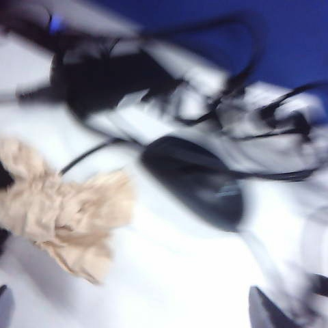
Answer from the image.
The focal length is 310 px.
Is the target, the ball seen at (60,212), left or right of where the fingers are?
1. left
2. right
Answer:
1
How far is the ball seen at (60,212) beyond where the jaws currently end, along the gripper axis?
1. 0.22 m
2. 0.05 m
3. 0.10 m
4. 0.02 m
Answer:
3
